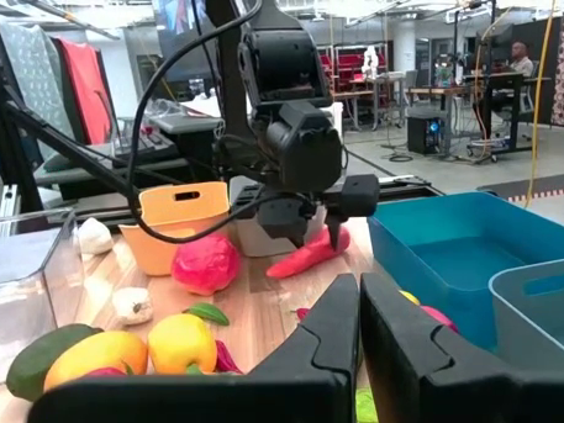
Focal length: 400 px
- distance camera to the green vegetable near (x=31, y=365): 308 mm
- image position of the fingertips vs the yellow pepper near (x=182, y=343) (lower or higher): Higher
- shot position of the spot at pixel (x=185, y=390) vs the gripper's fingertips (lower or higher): Lower
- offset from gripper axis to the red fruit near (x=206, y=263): Left by 145 mm, down by 151 mm
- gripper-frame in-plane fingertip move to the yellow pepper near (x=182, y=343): Left by 123 mm, down by 148 mm
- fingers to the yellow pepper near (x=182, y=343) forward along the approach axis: 174 mm
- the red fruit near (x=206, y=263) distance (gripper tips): 389 mm
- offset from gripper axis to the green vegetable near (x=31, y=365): Left by 235 mm, down by 154 mm
